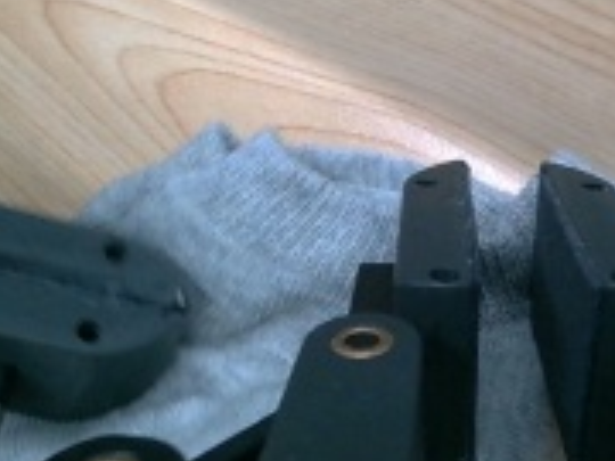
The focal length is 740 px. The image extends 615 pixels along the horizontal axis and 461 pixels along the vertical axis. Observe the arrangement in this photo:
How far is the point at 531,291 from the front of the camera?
3.85 inches

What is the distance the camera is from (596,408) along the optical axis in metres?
0.071

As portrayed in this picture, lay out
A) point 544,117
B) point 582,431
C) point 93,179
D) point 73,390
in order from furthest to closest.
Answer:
1. point 93,179
2. point 544,117
3. point 73,390
4. point 582,431

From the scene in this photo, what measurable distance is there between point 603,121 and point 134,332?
0.085 metres

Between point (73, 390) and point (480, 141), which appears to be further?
point (480, 141)

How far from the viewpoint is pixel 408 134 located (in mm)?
137

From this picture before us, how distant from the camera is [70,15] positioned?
18.2 centimetres

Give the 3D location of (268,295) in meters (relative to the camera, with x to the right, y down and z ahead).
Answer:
(-0.005, 0.008, 0.100)

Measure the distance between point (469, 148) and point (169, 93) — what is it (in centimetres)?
6.5

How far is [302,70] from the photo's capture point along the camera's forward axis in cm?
15.3

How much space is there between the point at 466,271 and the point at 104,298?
0.051 m

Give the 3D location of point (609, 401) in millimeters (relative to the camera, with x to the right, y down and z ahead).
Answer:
(30, 17, 70)

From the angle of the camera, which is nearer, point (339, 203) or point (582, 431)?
point (582, 431)

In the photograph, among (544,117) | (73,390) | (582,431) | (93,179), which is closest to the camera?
(582,431)

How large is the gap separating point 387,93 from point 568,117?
3.5 cm

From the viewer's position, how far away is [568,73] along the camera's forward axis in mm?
133

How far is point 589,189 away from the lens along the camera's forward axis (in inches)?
3.48

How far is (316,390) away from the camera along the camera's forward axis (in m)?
0.062

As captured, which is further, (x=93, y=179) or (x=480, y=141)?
(x=93, y=179)

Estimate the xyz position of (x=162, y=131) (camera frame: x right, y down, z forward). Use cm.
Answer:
(-2.8, -2.0, 15.5)

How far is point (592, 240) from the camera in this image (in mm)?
77

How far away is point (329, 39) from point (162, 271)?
2.94 inches

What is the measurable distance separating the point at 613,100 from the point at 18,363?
0.339ft
